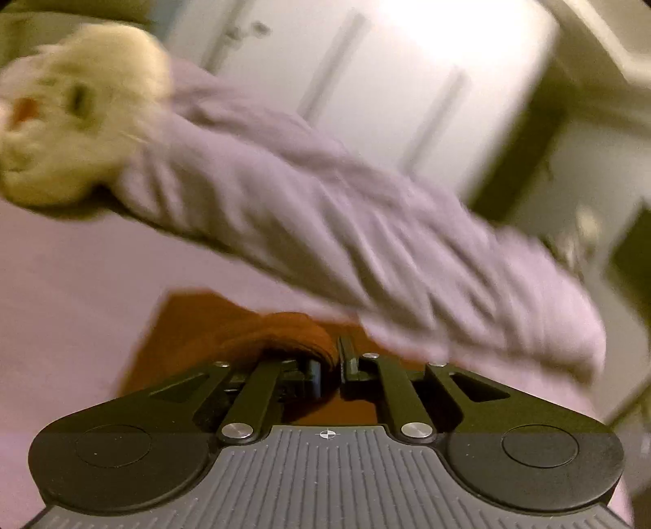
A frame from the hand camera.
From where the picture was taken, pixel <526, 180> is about 2.6 m away.
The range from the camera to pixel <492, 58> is 1.5 m.
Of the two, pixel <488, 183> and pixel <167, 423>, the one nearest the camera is pixel <167, 423>.
